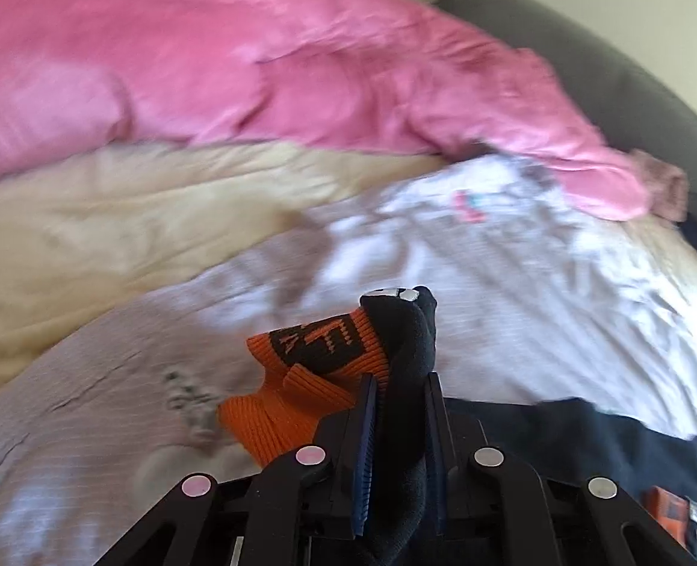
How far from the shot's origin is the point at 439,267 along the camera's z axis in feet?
1.04

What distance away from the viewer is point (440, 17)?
2.436 feet

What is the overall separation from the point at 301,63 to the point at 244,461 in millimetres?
507

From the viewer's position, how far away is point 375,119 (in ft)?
1.64

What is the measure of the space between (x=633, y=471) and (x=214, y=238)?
376 mm

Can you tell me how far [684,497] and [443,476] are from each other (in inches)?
13.17

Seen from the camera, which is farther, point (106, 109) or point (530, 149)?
point (530, 149)

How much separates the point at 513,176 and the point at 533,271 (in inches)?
10.13

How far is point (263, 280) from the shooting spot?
0.26 m

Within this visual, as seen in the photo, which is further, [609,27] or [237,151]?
[609,27]

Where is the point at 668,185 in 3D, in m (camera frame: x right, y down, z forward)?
(1.379, -0.455, 1.138)

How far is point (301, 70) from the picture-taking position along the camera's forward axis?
17.99 inches

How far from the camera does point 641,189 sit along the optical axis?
0.81 m

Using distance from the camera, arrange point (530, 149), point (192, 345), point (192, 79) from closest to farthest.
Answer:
point (192, 345) < point (192, 79) < point (530, 149)

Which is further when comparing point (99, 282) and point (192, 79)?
point (192, 79)

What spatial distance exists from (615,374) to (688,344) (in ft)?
0.71

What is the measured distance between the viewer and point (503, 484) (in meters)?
0.06

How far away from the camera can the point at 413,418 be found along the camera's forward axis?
10.4cm

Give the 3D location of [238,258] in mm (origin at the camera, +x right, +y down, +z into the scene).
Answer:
(-82, -19, 267)

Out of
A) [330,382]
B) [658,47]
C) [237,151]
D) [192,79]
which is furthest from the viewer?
[658,47]

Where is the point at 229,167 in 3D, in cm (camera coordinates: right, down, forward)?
(-12.3, -11.7, 35.1)

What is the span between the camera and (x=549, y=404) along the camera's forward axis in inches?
8.40

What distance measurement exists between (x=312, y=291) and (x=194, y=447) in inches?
5.10
